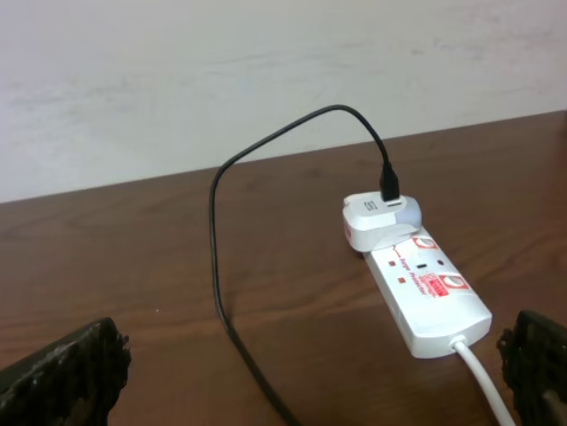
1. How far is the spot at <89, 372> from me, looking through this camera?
Roughly 8.4 centimetres from the viewpoint.
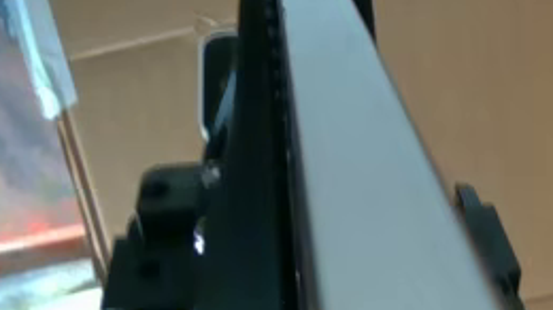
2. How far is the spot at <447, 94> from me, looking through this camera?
Roughly 72.4 centimetres from the viewpoint.
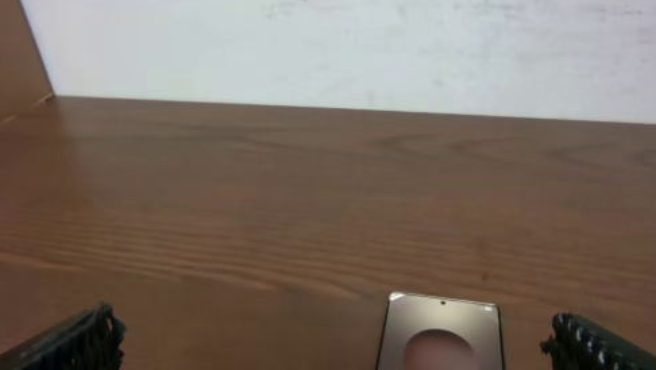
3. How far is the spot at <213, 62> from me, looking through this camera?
Roughly 62.2 centimetres from the viewpoint.
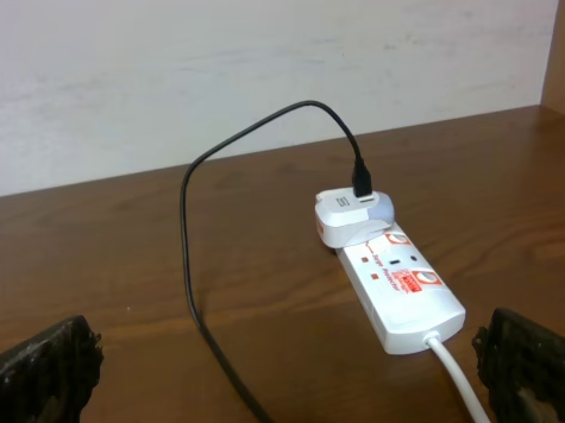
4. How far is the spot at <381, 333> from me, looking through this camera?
Roughly 28.2 centimetres from the viewpoint.
